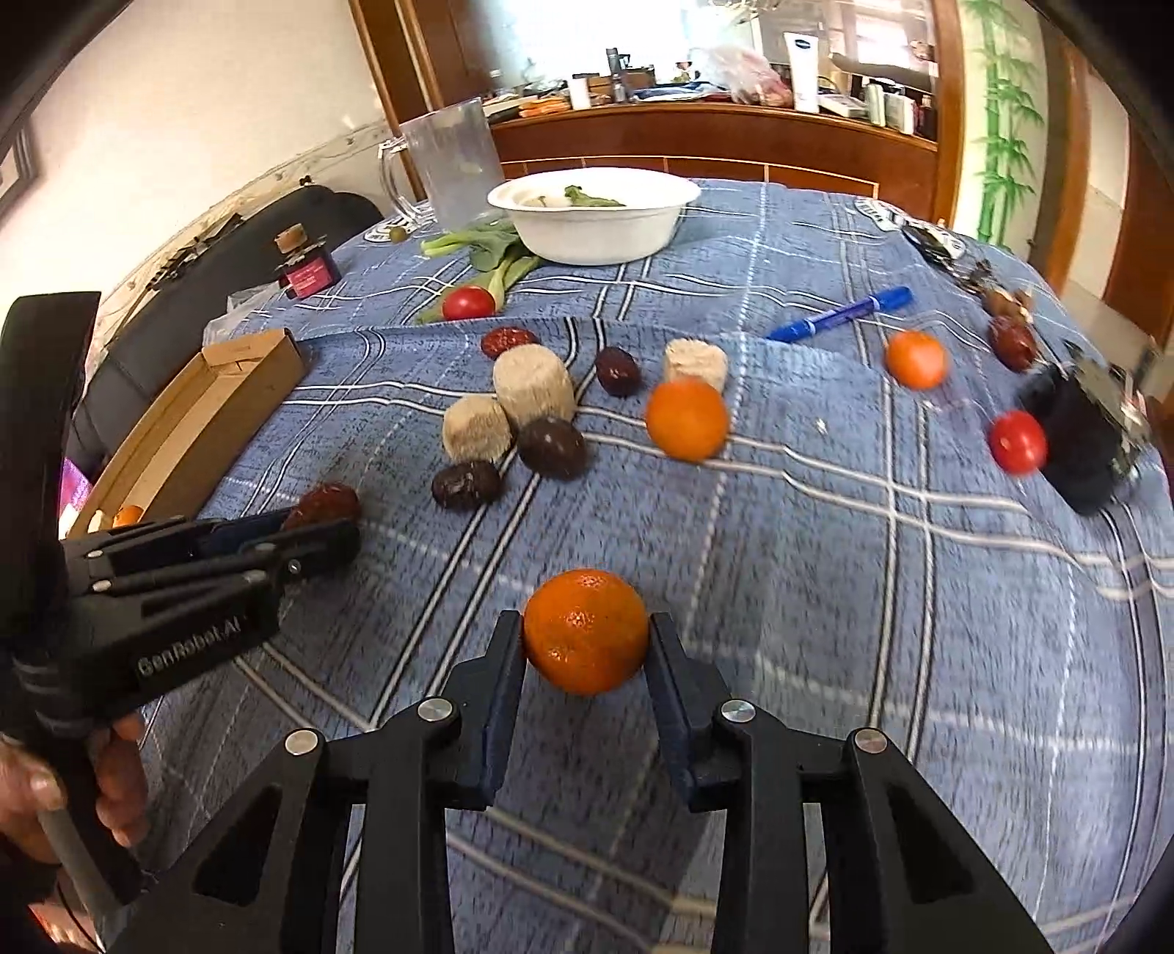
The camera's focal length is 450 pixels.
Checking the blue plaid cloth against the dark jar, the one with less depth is the blue plaid cloth.
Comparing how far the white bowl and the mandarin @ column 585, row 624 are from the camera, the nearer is the mandarin.
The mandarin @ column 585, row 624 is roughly 3 cm across.
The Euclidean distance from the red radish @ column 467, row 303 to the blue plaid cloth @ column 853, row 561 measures 24 cm.
